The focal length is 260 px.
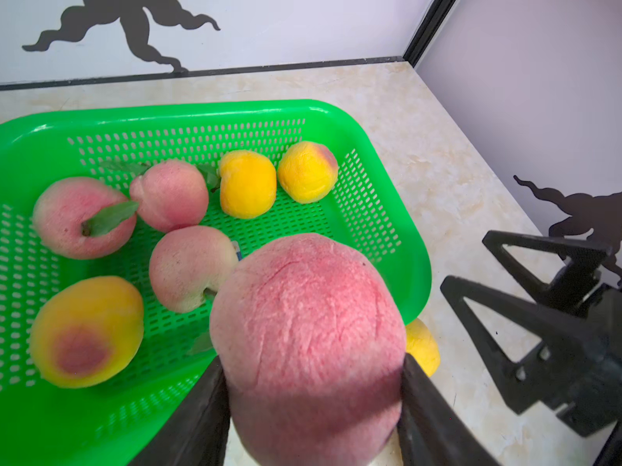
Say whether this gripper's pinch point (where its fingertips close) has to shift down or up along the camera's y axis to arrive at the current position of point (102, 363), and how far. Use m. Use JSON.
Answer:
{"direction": "down", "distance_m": 0.041}

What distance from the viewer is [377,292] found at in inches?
3.43

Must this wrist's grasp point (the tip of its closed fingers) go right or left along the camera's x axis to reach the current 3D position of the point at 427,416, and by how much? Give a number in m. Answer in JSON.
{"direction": "right", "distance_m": 0.028}

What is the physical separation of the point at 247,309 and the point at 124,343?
7.30 inches

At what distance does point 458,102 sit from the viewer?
2.034 ft

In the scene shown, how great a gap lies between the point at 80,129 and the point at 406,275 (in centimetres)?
34.0

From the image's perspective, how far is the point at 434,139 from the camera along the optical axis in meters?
0.523

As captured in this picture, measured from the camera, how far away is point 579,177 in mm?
491

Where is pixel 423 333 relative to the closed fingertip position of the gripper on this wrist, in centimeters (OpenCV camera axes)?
(11.3, 4.6, 16.7)

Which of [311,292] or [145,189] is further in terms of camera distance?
[145,189]

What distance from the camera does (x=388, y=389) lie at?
7.7cm

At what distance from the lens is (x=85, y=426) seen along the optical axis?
0.189 metres

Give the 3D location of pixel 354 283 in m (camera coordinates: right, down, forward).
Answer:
(0.014, 0.015, 0.085)

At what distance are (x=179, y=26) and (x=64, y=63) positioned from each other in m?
0.165

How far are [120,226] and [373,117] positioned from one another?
1.444 ft

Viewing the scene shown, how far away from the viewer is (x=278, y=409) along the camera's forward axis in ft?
0.228

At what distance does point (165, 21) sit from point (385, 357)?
0.504 m

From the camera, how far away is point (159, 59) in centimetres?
40.8

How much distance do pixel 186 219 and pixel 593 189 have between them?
0.683 metres

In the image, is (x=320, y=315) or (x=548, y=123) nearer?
(x=320, y=315)

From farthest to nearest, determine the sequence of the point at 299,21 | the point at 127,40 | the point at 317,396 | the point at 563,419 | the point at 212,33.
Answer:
the point at 299,21 → the point at 212,33 → the point at 127,40 → the point at 563,419 → the point at 317,396

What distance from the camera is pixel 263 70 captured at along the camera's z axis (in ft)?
1.600

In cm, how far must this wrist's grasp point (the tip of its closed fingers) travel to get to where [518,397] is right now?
14.9

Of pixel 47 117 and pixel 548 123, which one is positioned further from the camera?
pixel 548 123

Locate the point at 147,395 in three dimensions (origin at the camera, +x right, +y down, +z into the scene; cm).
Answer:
(-14.0, 13.0, 22.5)

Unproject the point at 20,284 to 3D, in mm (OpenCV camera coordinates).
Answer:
(-222, 37, 198)

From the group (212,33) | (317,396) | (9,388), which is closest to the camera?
(317,396)
